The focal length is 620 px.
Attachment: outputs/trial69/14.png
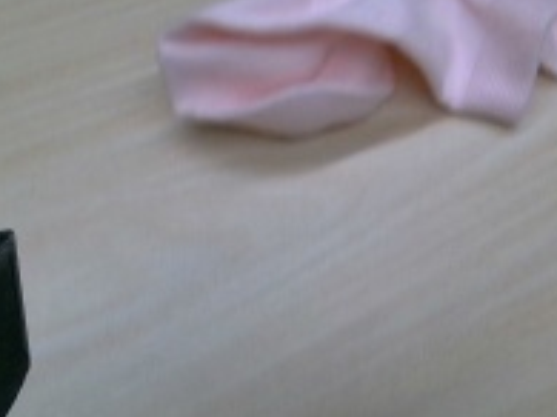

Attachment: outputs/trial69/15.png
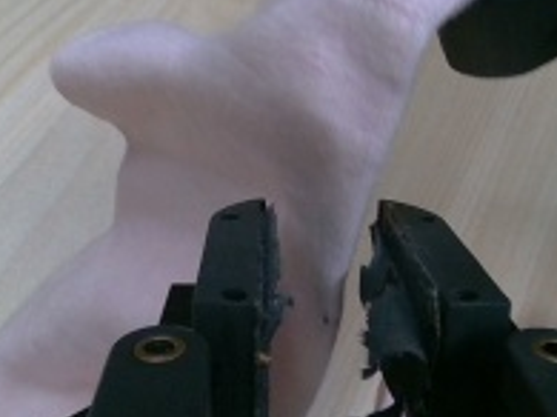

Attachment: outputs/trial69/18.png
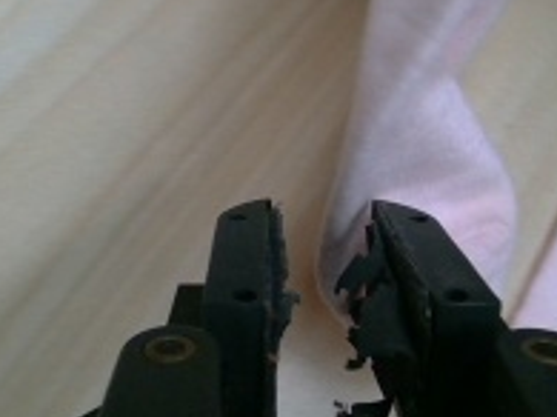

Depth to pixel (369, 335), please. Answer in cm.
8.4 cm

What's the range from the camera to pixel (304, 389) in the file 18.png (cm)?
13.3 cm

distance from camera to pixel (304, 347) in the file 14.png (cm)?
15.5 cm

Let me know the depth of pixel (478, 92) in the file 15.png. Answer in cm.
25.6 cm

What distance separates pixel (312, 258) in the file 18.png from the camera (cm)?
12.9 cm

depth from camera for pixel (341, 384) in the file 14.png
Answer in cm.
15.0 cm

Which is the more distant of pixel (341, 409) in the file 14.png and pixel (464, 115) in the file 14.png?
Pixel (464, 115) in the file 14.png

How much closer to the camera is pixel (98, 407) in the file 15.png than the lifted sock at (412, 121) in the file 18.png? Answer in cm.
6.7 cm

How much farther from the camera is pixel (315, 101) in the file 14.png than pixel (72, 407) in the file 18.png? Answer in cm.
6.6 cm

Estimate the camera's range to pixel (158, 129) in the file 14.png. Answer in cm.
18.8 cm

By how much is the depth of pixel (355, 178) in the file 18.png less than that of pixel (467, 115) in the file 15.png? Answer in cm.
12.4 cm

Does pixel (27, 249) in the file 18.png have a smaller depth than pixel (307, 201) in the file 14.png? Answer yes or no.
Yes

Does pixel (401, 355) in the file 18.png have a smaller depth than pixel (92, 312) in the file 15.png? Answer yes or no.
Yes

